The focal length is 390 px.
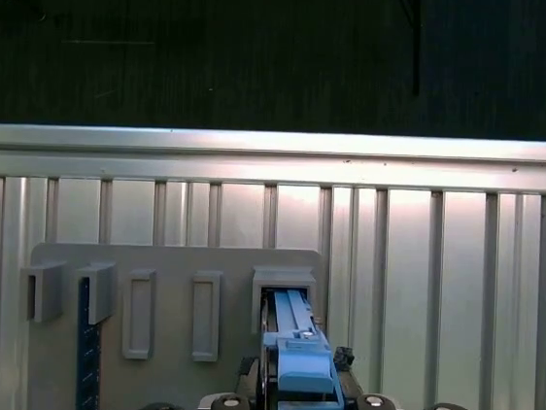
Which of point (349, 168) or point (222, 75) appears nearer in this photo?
point (349, 168)

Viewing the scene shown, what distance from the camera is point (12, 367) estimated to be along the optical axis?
0.271m

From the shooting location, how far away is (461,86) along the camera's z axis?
1101 millimetres

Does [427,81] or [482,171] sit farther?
[427,81]

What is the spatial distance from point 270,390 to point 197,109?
3.392 feet

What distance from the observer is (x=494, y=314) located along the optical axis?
10.80 inches

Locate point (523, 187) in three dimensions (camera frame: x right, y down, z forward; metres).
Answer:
(0.180, -0.013, 0.277)

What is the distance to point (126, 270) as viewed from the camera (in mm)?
264

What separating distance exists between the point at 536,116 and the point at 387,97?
442 mm

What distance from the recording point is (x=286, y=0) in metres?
1.093

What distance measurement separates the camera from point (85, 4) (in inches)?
42.86

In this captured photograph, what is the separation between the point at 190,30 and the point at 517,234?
1044 millimetres

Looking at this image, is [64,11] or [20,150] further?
[64,11]

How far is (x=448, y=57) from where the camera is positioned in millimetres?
1103

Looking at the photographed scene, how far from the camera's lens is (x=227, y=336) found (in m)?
0.263

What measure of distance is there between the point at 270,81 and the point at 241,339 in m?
0.933

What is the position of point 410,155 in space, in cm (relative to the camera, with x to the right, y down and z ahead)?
(9.8, -3.5, 27.7)

